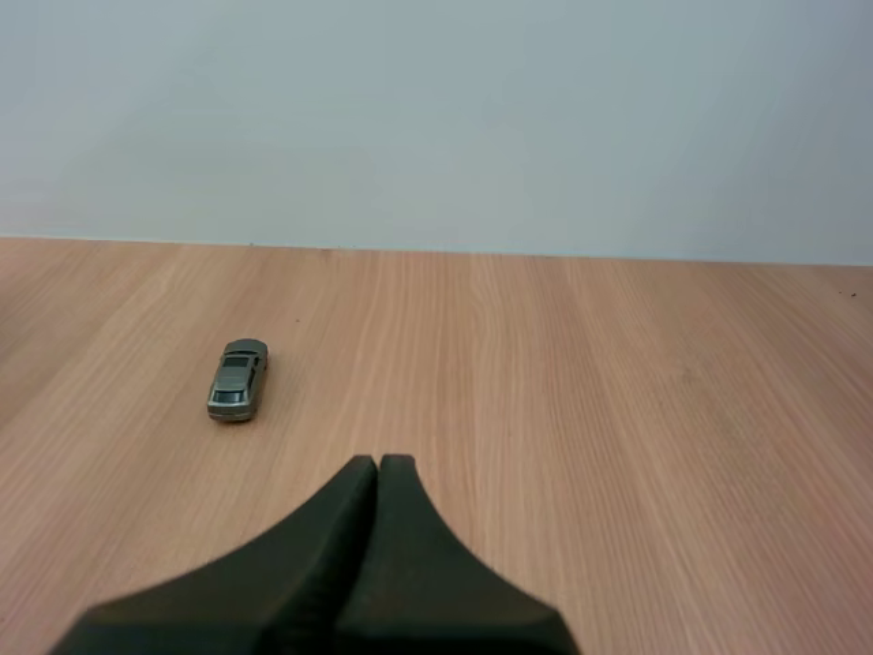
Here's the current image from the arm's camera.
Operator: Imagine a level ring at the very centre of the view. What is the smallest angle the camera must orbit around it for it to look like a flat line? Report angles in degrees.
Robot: 35°
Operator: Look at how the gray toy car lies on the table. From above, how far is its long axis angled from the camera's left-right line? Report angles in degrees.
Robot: 84°
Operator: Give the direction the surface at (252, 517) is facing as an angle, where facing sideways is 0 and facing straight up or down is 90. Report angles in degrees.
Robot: 90°
